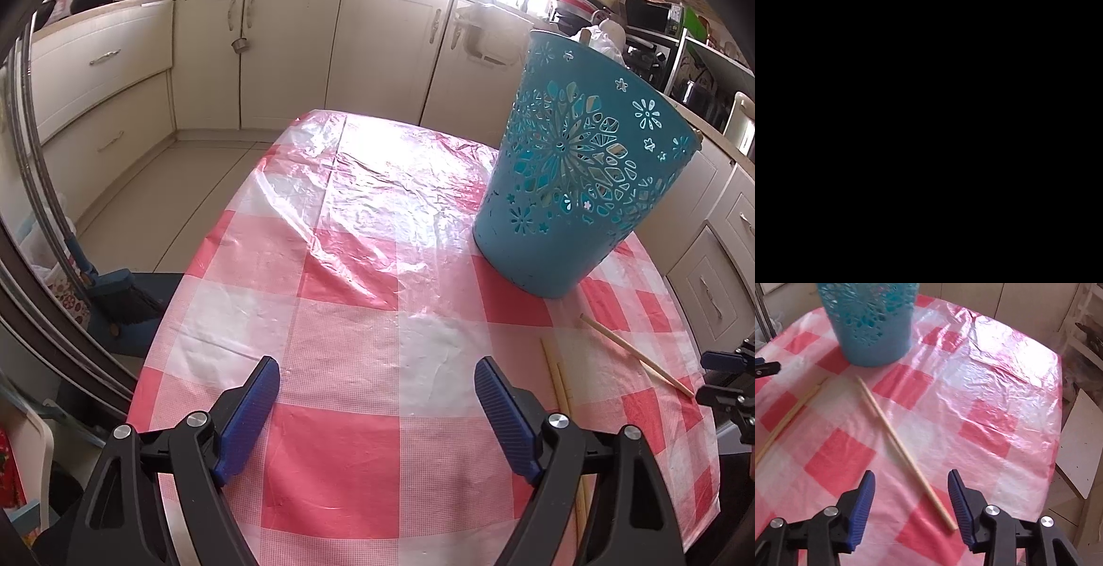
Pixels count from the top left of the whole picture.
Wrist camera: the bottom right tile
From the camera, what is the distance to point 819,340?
0.839ft

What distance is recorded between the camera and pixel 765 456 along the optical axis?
0.15 m

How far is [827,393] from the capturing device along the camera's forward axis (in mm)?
202

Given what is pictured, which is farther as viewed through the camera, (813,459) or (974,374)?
(974,374)

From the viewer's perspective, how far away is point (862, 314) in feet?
0.51

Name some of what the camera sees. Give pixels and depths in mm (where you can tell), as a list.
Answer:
- white chair seat (1081, 444)
- perforated teal basket (869, 306): 150 mm

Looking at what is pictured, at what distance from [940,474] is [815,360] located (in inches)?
9.26

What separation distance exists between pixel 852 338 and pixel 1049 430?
10.06 inches

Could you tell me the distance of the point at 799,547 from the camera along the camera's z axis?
0.184 ft

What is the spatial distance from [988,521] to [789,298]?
1.39 m

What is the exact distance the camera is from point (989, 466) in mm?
171

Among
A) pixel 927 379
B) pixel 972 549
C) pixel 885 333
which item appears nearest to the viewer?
pixel 972 549

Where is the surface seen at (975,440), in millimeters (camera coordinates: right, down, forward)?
(47, 15, 185)

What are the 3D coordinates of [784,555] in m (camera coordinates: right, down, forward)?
(-0.056, 0.052, 0.044)

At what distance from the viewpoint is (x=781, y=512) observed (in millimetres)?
123

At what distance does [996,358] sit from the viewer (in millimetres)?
256

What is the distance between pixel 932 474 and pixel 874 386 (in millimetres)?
121

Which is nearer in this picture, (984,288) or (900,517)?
(900,517)
